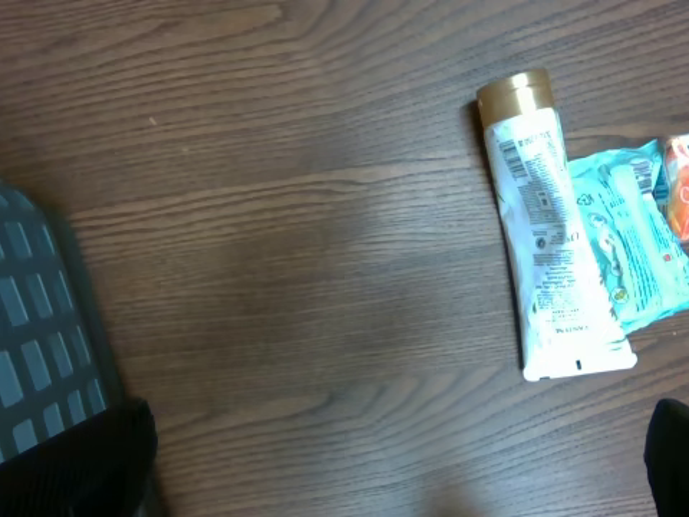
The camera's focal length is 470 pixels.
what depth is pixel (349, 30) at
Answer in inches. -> 13.1 inches
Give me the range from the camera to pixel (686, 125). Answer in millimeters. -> 316 millimeters
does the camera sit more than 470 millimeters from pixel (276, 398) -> No
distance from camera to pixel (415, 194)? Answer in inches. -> 13.3 inches
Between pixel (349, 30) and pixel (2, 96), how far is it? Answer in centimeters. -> 25.2 centimeters
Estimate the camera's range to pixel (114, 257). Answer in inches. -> 14.1 inches
